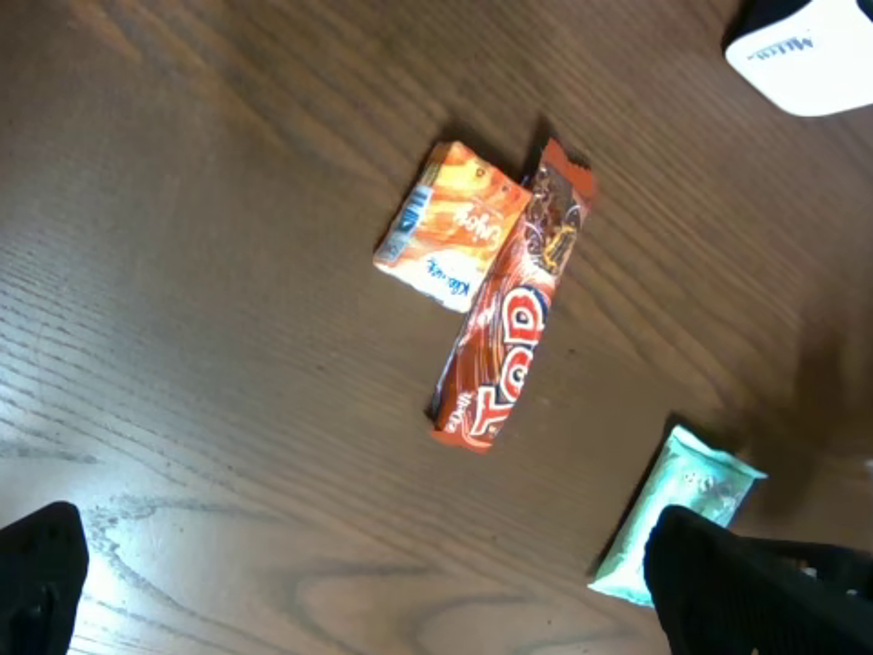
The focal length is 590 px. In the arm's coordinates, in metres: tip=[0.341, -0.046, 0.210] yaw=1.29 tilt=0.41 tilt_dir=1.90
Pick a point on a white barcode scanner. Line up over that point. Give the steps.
White barcode scanner: at (828, 53)
Going straight down, the gripper lands at: (213, 303)
Gap right in the image ≈ 0.327 m
Gap up in the image ≈ 0.132 m
Image right, in the arm's axes = (cos(yaw), sin(yaw)) = (cos(1.29), sin(1.29)) = (0.277, 0.961)
Image up, in the arm's axes = (-sin(yaw), cos(yaw)) = (-0.961, 0.277)
Move = gap right × image right + gap up × image up = 0.327 × (0.277, 0.961) + 0.132 × (-0.961, 0.277) = (-0.036, 0.351) m
Target = tip + move = (0.341, -0.046) + (-0.036, 0.351) = (0.305, 0.305) m
Distance to move = √((-0.036)² + 0.351²) = 0.353 m
Lined up before moving (within 0.02 m)? 0.353 ≥ 0.02, so no
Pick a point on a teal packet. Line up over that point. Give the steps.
Teal packet: at (699, 479)
Going straight down, the gripper lands at: (213, 303)
Gap right in the image ≈ 0.340 m
Gap up in the image ≈ -0.148 m
Image right, in the arm's axes = (cos(yaw), sin(yaw)) = (cos(1.29), sin(1.29)) = (0.277, 0.961)
Image up, in the arm's axes = (-sin(yaw), cos(yaw)) = (-0.961, 0.277)
Move = gap right × image right + gap up × image up = 0.340 × (0.277, 0.961) + (-0.148) × (-0.961, 0.277) = (0.236, 0.286) m
Target = tip + move = (0.341, -0.046) + (0.236, 0.286) = (0.577, 0.240) m
Distance to move = √(0.236² + 0.286²) = 0.371 m
Lined up before moving (within 0.02 m)? 0.371 ≥ 0.02, so no
